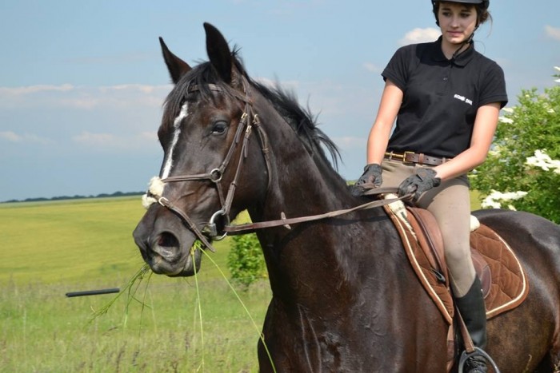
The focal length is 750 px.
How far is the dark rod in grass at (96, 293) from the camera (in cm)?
491.4
